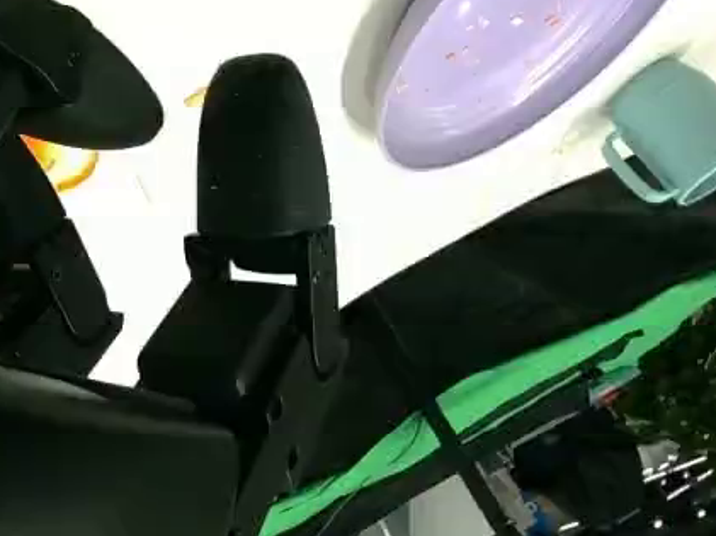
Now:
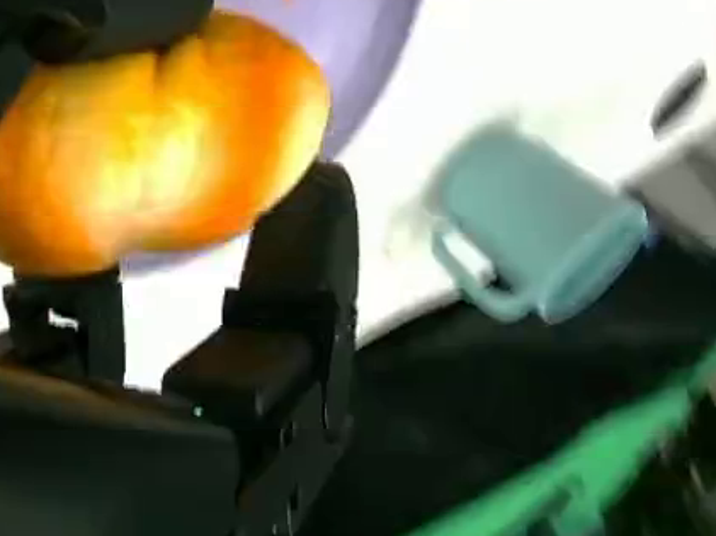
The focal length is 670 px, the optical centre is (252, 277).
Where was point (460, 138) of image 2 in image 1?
[641, 67]
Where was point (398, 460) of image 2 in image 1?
[500, 303]
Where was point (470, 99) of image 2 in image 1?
[660, 40]
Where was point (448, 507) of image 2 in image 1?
[538, 342]
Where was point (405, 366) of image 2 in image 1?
[512, 227]
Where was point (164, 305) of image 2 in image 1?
[419, 183]
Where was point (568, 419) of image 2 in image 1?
[647, 281]
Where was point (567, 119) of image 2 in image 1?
out of view
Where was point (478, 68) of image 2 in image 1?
[674, 20]
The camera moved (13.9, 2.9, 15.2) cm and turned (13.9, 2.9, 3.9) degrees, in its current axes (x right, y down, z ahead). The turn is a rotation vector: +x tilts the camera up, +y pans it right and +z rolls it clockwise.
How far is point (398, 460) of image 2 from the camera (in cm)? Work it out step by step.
Same point in image 1: (500, 303)
Lens distortion: small
With the camera's turn undone = (500, 303) rotated by (-13.9, -2.9, -3.9) degrees = (477, 452)
Shift in x = 477 - 398 = 79 px
Pixels from centre = 477 - 252 = 225 px
Depth = (focal length * move right - pixels from centre * move ahead) / shift = (670 * 13.9 - 225 * 15.2) / 79 = (9313 - 3420) / 79 = 5893 / 79 = 74.6 cm
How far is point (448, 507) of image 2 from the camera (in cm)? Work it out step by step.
Same point in image 1: (538, 342)
Lens distortion: small
With the camera's turn undone = (538, 342) rotated by (-13.9, -2.9, -3.9) degrees = (521, 490)
Shift in x = 521 - 448 = 73 px
Pixels from centre = 521 - 252 = 269 px
Depth = (focal length * move right - pixels from centre * move ahead) / shift = (670 * 13.9 - 269 * 15.2) / 73 = (9313 - 4088.8) / 73 = 5224.2 / 73 = 71.6 cm
